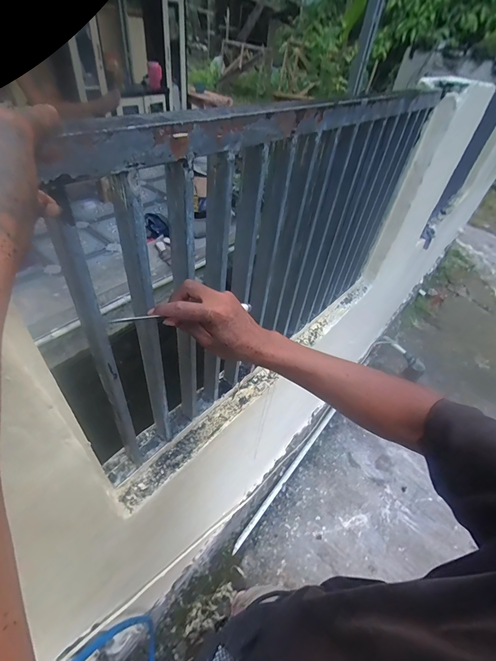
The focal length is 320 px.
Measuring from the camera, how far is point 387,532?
5.839 ft

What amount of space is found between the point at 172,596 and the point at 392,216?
5.696ft

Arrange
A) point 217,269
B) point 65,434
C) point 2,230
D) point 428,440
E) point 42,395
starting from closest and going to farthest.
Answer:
1. point 2,230
2. point 42,395
3. point 65,434
4. point 428,440
5. point 217,269

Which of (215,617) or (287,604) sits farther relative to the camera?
(215,617)

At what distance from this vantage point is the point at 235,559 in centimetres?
155.2

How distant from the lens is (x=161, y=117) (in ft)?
0.97

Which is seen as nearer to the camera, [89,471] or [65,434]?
[65,434]

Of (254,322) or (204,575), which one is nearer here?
(254,322)

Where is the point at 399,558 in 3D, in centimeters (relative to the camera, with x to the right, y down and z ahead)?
(82.0, 123.6, 171.0)

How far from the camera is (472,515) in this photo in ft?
0.95

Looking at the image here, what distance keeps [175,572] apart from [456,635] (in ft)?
4.18

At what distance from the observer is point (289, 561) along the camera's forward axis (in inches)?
63.16

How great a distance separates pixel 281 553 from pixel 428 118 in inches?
74.92

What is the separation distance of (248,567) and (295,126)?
6.025 ft

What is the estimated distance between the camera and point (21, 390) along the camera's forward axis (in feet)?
0.85

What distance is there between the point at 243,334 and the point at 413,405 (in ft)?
0.76

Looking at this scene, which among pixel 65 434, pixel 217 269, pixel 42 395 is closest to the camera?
pixel 42 395

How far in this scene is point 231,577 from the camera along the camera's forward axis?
4.986 ft

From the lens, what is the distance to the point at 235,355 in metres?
0.40

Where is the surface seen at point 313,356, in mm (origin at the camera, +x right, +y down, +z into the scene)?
(87, 35, 416)

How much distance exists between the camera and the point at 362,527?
1.77 metres

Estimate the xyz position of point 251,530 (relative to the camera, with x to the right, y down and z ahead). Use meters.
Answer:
(0.019, 1.042, 1.650)

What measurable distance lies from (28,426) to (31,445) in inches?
0.94
